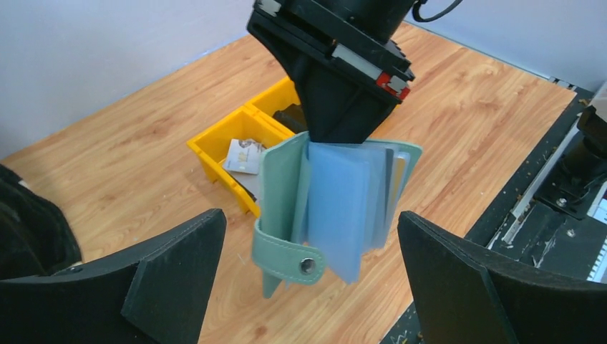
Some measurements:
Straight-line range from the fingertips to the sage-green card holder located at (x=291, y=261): 3.6 cm.
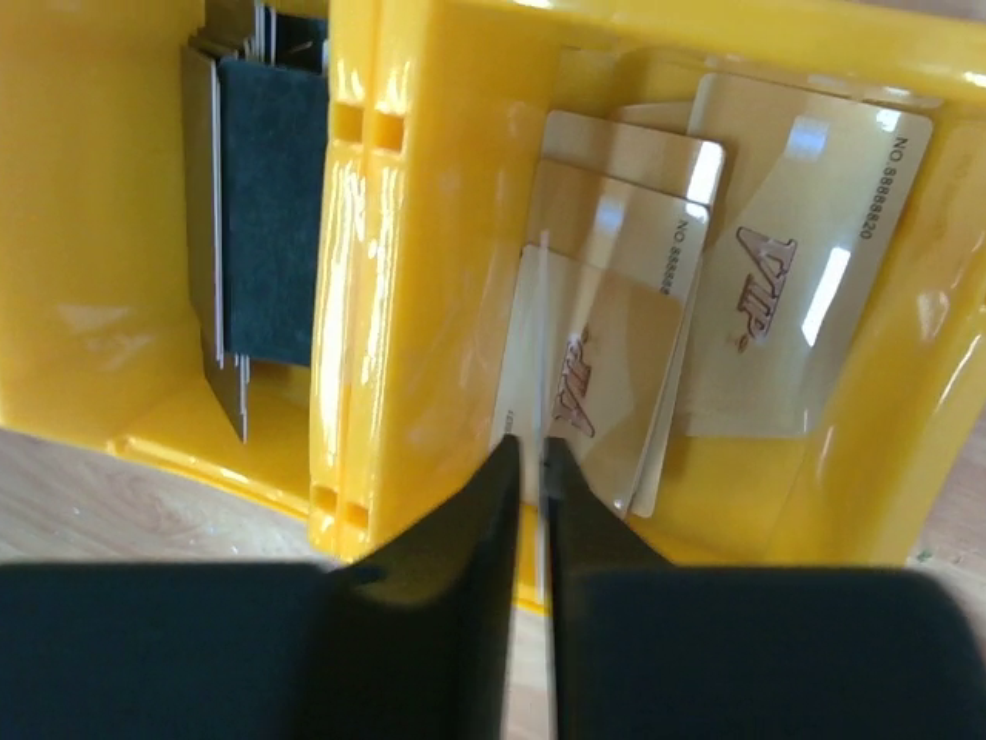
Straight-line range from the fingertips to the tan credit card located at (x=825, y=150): 10.3 cm.
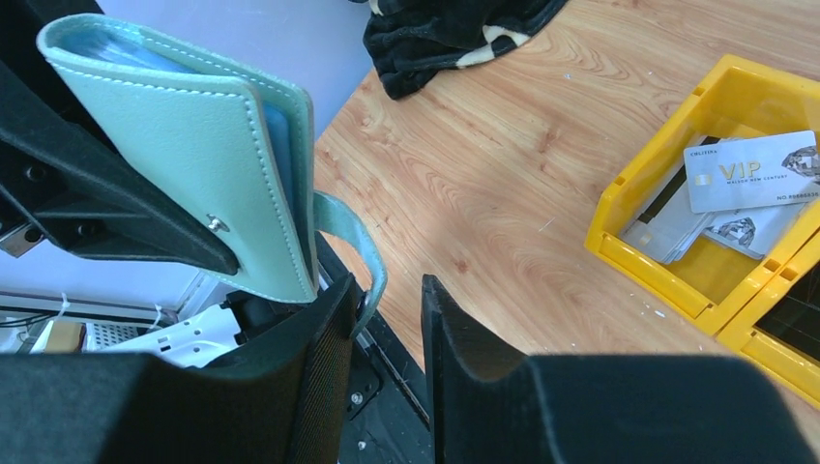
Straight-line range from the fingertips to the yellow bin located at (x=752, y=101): 35.0 cm.
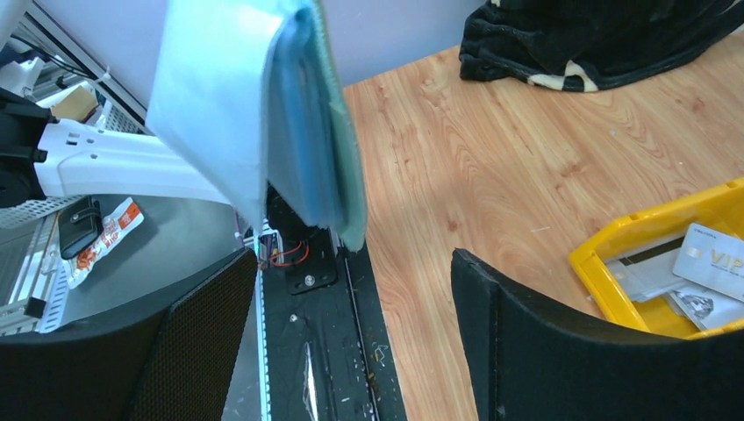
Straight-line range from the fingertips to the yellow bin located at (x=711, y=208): 39.6 cm.
